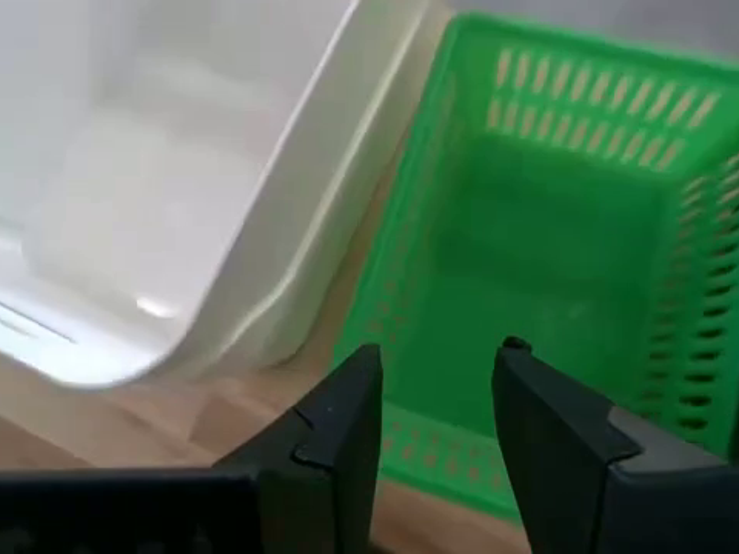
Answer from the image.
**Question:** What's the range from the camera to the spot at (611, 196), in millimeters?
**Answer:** 207mm

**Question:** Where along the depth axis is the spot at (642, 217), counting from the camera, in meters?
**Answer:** 0.204m

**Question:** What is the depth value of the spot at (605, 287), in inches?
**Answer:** 7.9in

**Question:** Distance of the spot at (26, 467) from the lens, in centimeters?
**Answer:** 37.0cm

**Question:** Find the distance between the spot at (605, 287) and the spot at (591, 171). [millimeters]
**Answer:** 50mm

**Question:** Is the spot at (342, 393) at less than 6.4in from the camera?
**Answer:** yes

